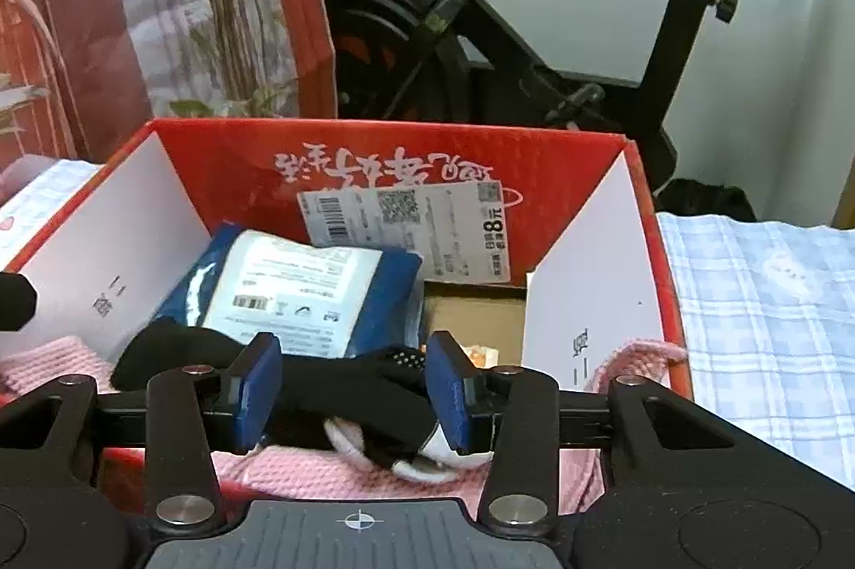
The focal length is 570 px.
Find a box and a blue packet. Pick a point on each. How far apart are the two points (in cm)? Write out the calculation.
Box: at (112, 254), depth ≈ 31.9 cm
Blue packet: at (335, 302), depth ≈ 30.3 cm
Difference across the image ≈ 13.7 cm
Depth difference = 31.9 - 30.3 = 1.6 cm
Distance = √(difference across the image² + depth difference²) = √(13.7² + 1.6²) = 13.8 cm
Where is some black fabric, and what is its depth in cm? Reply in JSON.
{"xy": [372, 390], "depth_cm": 21.8}
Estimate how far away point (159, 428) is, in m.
0.075
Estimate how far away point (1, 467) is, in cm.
5.6
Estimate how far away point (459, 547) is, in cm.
5.1
